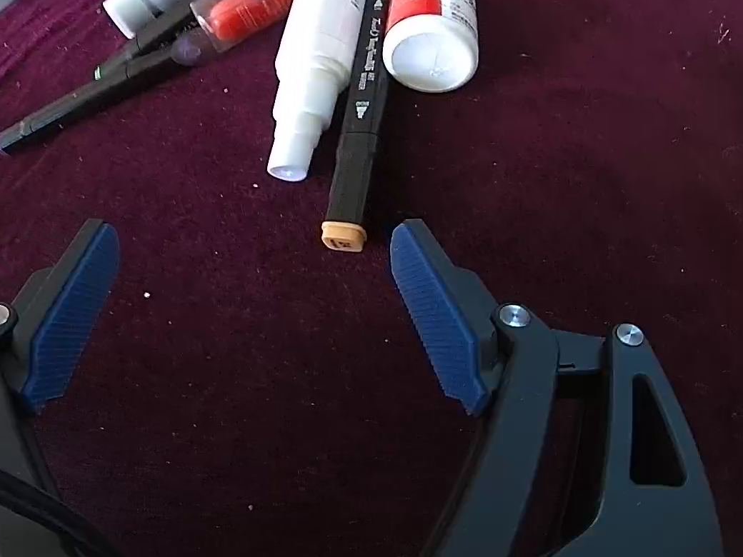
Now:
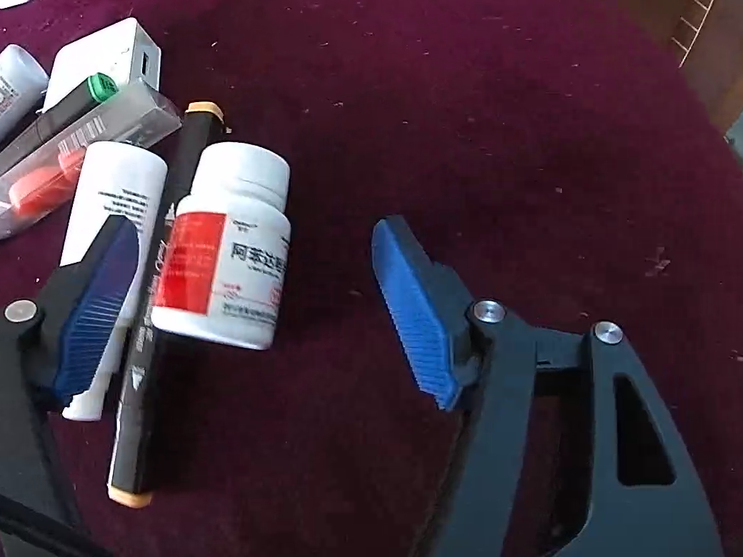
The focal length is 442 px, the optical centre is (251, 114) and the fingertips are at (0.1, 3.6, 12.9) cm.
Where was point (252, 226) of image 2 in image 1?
out of view
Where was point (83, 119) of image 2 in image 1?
out of view
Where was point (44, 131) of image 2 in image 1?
out of view
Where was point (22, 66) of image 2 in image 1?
out of view
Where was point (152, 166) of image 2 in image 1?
out of view
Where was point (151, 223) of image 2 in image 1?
[362, 6]
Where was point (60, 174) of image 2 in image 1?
out of view
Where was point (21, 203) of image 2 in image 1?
[221, 24]
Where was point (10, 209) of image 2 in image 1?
[207, 30]
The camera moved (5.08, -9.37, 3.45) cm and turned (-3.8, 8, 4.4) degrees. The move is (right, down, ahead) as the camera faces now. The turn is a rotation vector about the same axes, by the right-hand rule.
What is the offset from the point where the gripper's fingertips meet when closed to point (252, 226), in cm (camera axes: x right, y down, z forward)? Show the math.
Same point in image 1: out of view, so can't triangulate
Depth ≈ 11.5 cm
Right of the camera = (x - centre x) * depth / focal length = (252 - 251) * 11.5 / 442 = 0.0 cm
Down from the camera = (y - centre y) * depth / focal length = (226 - 114) * 11.5 / 442 = 2.9 cm
From the fingertips = (right, down, depth) - fingertips = (0.0, 2.9, 11.5) - (0.1, 3.6, 12.9) = (-0.1, -0.7, -1.4) cm
Between the fingers? maybe
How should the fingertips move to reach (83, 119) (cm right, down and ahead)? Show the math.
Same point in image 1: out of view, so can't triangulate
Depth ≈ 15.8 cm
Right of the camera ≈ -6.3 cm
Down from the camera ≈ 0.2 cm
From the fingertips = (right, down, depth) - fingertips = (-6.3, 0.2, 15.8) - (0.1, 3.6, 12.9) = (-6.4, -3.4, 2.9) cm
Between the fingers? no
